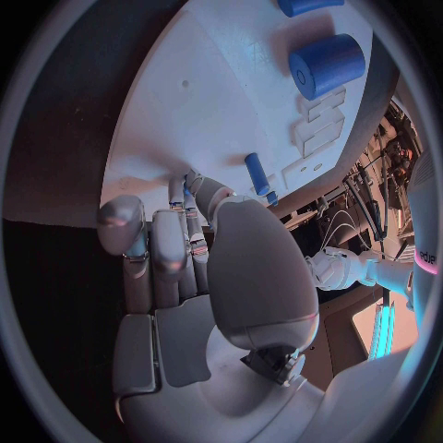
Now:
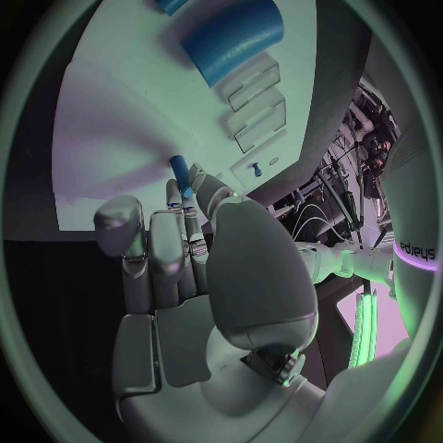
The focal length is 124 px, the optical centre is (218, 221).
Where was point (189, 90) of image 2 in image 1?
[279, 95]
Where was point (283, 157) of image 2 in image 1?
[325, 164]
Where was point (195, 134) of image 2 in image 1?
[269, 134]
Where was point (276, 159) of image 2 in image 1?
[320, 165]
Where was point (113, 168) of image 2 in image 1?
[185, 153]
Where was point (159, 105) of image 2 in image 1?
[252, 100]
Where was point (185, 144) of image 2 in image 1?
[258, 142]
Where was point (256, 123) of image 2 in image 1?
[317, 133]
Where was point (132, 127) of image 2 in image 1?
[221, 114]
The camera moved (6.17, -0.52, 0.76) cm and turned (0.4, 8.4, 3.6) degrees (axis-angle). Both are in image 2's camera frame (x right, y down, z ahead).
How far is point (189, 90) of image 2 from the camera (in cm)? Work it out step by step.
Match in image 1: (279, 95)
Lens distortion: too large to triangulate
Depth by eye ≈ 8.2 cm
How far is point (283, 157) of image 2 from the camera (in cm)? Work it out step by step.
Match in image 1: (325, 164)
Lens distortion: too large to triangulate
Depth by eye ≈ 24.5 cm
